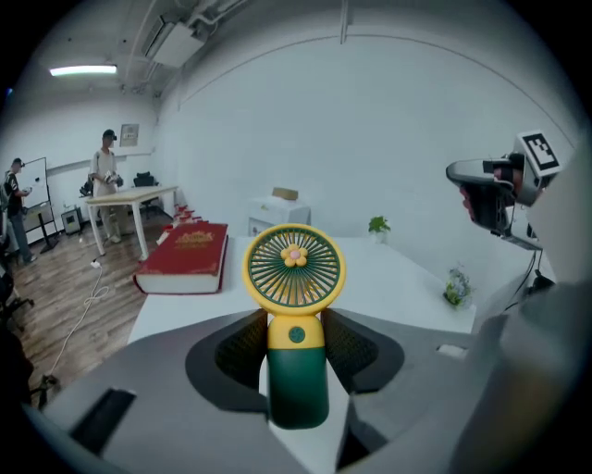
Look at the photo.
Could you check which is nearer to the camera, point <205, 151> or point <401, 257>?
Should be point <401, 257>.
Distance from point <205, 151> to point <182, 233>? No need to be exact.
About 154 cm.
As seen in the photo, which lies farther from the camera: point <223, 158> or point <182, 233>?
The more distant is point <223, 158>.
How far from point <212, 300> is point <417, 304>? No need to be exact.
~51 cm
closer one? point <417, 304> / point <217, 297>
Point <217, 297> is closer.
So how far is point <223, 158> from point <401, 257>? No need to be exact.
Roughly 163 cm in a straight line.
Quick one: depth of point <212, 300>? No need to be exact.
It's 23 cm away.
